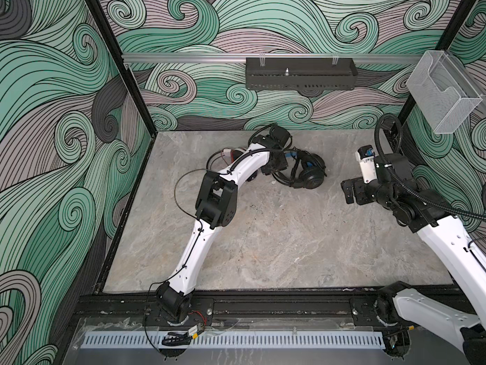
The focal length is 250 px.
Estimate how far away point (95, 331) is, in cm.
71.8
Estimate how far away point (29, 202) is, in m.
0.618
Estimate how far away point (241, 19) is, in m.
0.894
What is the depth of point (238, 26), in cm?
91.6
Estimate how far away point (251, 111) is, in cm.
120.2
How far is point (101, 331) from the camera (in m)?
0.720
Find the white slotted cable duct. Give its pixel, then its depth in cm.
(89, 340), 70.6 cm
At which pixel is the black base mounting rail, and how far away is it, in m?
(276, 314), 0.761 m
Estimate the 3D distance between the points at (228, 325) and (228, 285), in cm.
10.4
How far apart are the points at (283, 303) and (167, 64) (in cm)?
96.2
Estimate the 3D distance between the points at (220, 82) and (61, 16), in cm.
54.7
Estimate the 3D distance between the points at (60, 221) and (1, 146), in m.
0.266
